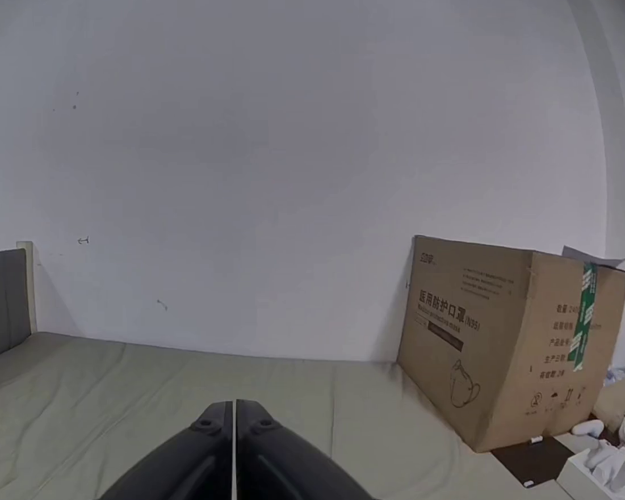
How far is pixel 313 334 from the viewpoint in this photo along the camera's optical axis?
118.3 centimetres

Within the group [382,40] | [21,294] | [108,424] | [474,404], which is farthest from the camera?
[382,40]

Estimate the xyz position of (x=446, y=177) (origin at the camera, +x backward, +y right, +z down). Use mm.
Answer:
(-1242, 550, -289)

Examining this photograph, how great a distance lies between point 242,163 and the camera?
3.589ft

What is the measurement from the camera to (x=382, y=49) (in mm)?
1162

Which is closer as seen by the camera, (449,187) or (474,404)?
(474,404)

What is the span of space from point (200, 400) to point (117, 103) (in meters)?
1.088

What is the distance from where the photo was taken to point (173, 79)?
1022 mm

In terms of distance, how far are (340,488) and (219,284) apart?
1.103 metres

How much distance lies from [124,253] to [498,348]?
47.69 inches

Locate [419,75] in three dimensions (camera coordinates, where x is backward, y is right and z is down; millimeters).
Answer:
(-1195, 474, -711)

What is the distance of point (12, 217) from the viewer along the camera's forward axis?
91.9 cm

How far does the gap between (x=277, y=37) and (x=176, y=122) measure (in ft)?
1.701

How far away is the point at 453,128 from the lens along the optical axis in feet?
4.053

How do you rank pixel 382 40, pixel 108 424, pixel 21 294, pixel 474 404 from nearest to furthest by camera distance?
1. pixel 108 424
2. pixel 474 404
3. pixel 21 294
4. pixel 382 40

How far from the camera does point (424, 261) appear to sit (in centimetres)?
114.4

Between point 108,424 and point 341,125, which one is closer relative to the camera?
point 108,424

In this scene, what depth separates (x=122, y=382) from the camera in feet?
2.470

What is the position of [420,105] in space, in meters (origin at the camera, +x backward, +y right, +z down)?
(-1.203, 0.457, -0.572)

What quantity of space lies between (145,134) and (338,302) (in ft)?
3.096

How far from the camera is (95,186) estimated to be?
0.993 meters

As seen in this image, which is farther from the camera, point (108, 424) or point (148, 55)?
point (148, 55)

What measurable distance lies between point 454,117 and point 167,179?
1.177 m
